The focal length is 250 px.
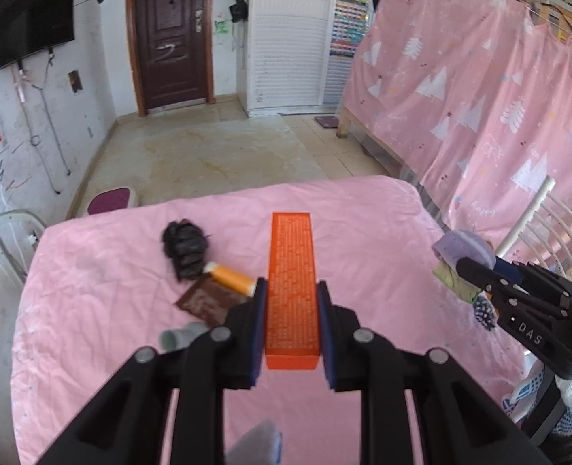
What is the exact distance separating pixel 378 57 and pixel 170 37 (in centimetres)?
208.1

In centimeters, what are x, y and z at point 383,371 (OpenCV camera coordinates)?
(2.7, 3.9, 5.9)

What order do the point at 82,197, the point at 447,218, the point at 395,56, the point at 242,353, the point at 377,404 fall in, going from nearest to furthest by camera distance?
the point at 377,404, the point at 242,353, the point at 447,218, the point at 395,56, the point at 82,197

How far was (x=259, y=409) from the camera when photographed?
159 mm

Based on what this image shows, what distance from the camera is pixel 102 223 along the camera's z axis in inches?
10.60

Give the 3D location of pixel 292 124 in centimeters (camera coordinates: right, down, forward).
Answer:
(6.2, -101.3, 218.7)

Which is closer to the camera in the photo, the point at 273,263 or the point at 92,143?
the point at 273,263

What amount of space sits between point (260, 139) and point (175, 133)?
32.56 inches

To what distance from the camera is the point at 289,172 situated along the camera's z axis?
166.2 cm

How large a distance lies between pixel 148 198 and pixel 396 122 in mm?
1678

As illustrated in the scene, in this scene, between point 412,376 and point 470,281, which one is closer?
point 412,376

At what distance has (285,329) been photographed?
9.8 centimetres

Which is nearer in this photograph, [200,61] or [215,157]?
[215,157]

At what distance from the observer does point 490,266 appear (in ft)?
0.513

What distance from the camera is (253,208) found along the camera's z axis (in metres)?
0.306

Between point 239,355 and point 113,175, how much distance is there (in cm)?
204.8

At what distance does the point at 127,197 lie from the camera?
48.14 inches

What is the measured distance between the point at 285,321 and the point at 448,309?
0.218 m

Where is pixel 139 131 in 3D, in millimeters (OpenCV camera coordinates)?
(-1470, -1010, 2043)

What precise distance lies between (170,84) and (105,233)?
2730 mm

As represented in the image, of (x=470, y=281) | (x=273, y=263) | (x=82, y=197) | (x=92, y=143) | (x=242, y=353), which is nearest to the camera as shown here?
(x=242, y=353)

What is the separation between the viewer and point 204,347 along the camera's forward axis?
0.226ft

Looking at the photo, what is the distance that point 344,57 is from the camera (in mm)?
2031
